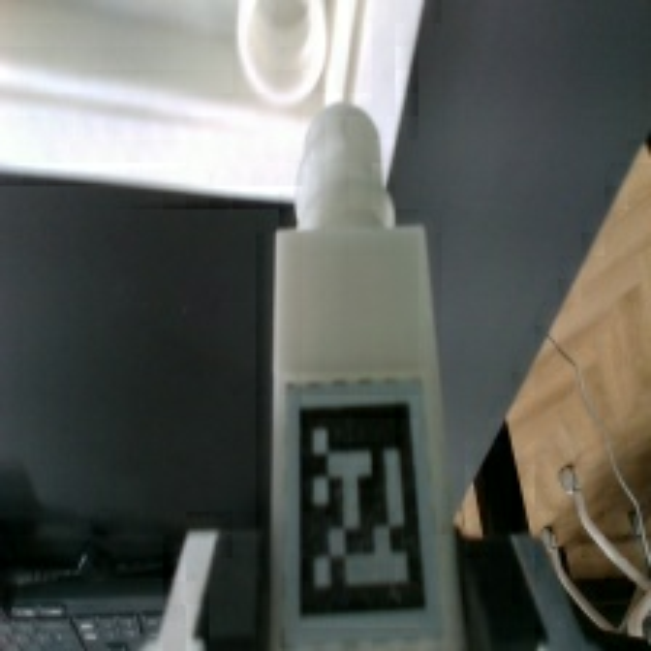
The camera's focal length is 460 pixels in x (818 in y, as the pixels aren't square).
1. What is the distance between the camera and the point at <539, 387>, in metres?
The point at <539, 387> sits about 1.709 m away.
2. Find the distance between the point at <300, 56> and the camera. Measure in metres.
The point at <300, 56> sits about 0.176 m away.
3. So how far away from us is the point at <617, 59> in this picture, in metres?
That's 0.221 m.
